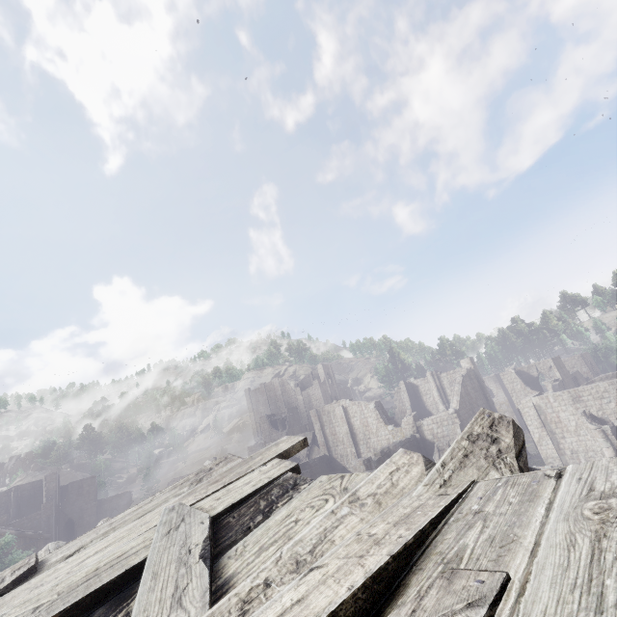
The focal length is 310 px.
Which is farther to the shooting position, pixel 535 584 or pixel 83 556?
pixel 83 556

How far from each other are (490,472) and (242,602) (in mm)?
1999

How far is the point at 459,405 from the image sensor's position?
31.8 meters

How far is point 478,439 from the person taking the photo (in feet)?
8.77

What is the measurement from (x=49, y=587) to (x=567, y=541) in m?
4.10

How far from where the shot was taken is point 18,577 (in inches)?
129

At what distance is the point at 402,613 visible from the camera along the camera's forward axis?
4.25 feet

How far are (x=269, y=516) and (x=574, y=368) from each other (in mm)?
63632

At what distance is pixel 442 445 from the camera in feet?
88.3

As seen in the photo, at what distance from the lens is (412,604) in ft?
4.32

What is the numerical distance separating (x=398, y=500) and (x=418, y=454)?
109 cm

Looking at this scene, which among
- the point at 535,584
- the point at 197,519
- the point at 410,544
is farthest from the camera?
the point at 197,519

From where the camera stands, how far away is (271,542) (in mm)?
2721

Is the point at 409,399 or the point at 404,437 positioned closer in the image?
the point at 404,437

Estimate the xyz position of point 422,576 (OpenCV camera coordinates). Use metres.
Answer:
(0.57, 1.33, 1.53)

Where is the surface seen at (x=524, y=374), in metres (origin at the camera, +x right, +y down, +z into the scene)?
(31.57, 9.63, 45.00)

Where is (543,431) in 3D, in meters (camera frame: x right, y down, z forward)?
(20.82, 10.90, 27.36)

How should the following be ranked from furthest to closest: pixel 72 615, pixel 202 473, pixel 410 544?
pixel 202 473 > pixel 72 615 > pixel 410 544

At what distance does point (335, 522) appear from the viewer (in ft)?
8.73

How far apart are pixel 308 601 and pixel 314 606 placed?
103 millimetres

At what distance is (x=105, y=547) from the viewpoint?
3.37 metres

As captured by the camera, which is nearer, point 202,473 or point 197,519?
point 197,519

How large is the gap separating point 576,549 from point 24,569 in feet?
16.6
